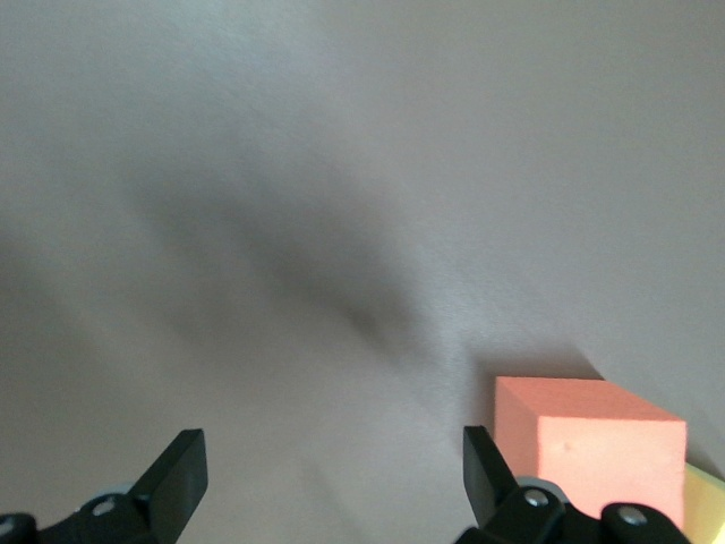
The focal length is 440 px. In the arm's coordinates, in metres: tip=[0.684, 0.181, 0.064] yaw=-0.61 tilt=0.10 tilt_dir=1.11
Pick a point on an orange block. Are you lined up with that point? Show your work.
Orange block: pixel (585, 435)
Where the gripper would land: (345, 384)
Gap right in the picture ≈ 0.098 m
Gap up in the picture ≈ -0.006 m
Picture right, in the arm's axes = (cos(yaw), sin(yaw)) = (cos(-0.61), sin(-0.61)) = (0.820, -0.573)
Picture up, in the arm's axes = (-sin(yaw), cos(yaw)) = (0.573, 0.820)
Move = gap right × picture right + gap up × picture up = 0.098 × (0.820, -0.573) + (-0.006) × (0.573, 0.820) = (0.077, -0.061) m
Goal = tip + move = (0.684, 0.181) + (0.077, -0.061) = (0.761, 0.120) m
Length of the move = √(0.077² + (-0.061)²) = 0.098 m
Lined up (within 0.02 m)? 0.098 ≥ 0.02, so no
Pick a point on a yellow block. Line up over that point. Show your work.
Yellow block: pixel (704, 490)
Where the gripper would land: (345, 384)
Gap right in the picture ≈ 0.158 m
Gap up in the picture ≈ -0.037 m
Picture right, in the arm's axes = (cos(yaw), sin(yaw)) = (cos(-0.61), sin(-0.61)) = (0.820, -0.573)
Picture up, in the arm's axes = (-sin(yaw), cos(yaw)) = (0.573, 0.820)
Move = gap right × picture right + gap up × picture up = 0.158 × (0.820, -0.573) + (-0.037) × (0.573, 0.820) = (0.108, -0.121) m
Goal = tip + move = (0.684, 0.181) + (0.108, -0.121) = (0.792, 0.060) m
Length of the move = √(0.108² + (-0.121)²) = 0.162 m
Lined up before moving (within 0.02 m)? 0.162 ≥ 0.02, so no
